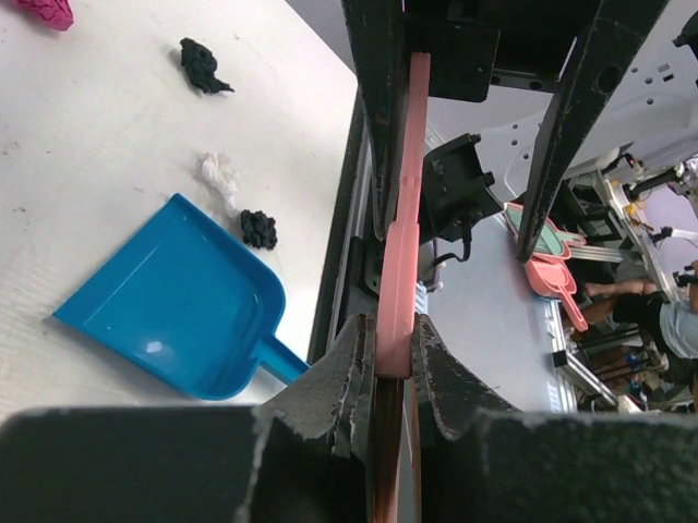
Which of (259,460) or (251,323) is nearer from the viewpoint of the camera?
(259,460)

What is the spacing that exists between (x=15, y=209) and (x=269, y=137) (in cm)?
24.7

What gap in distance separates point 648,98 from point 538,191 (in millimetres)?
283

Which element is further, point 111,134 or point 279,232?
point 279,232

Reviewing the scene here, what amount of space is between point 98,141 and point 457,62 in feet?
0.837

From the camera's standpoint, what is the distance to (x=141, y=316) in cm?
30.9

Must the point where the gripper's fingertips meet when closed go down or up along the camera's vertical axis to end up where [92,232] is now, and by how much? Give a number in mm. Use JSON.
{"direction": "up", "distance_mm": 38}

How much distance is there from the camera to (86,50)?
1.180 feet

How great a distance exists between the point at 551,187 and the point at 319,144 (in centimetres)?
40.2

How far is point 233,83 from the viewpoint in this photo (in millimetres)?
476

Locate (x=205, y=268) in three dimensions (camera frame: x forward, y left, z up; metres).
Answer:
(0.360, 0.104, -0.005)

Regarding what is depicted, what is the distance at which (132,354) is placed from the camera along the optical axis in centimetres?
29.0

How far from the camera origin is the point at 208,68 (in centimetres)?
43.3

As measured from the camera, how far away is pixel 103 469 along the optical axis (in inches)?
1.28

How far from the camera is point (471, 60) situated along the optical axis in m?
0.197

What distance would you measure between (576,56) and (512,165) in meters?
0.282

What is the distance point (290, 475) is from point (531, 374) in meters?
0.664

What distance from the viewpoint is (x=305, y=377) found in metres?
0.091

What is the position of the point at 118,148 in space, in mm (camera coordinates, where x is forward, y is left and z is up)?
(347, 159, 78)

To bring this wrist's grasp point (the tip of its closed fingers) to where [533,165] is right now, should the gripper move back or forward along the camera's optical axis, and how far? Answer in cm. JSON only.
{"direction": "forward", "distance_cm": 4.4}

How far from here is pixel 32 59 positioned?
32.5 centimetres

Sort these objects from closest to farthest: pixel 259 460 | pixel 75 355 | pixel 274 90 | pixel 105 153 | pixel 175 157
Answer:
pixel 259 460 < pixel 75 355 < pixel 105 153 < pixel 175 157 < pixel 274 90

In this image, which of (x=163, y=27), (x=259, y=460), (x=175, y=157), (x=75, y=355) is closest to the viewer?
(x=259, y=460)

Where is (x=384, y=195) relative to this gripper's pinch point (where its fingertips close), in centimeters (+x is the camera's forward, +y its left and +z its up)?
(5.6, -0.1, 4.8)

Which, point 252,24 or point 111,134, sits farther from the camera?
point 252,24

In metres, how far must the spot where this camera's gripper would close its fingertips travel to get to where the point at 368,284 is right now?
0.358

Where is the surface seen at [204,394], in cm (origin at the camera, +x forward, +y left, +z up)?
(31.1, 9.1, -8.5)
